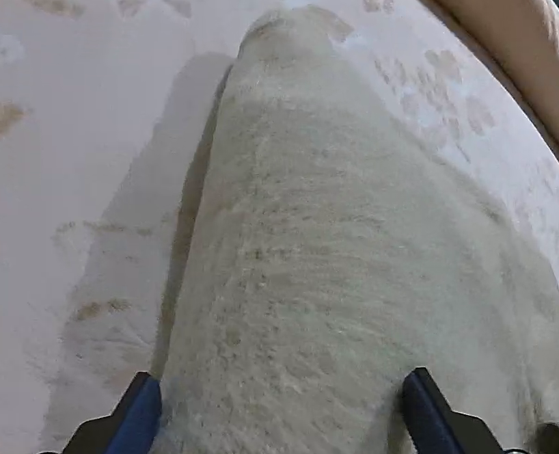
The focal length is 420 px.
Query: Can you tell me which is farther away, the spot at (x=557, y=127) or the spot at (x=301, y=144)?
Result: The spot at (x=557, y=127).
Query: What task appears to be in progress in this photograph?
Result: Handling a piece of fabric
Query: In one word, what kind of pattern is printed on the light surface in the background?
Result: Floral
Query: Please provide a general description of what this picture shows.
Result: A pale greyish piece of fabric lies on a light surface with a faint floral print, with dark gripper fingers visible along the bottom edge and a beige object in the upper right corner.
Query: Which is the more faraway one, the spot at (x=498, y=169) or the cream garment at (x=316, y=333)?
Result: The spot at (x=498, y=169).
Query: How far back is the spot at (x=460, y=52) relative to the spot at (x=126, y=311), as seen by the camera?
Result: 377 mm.
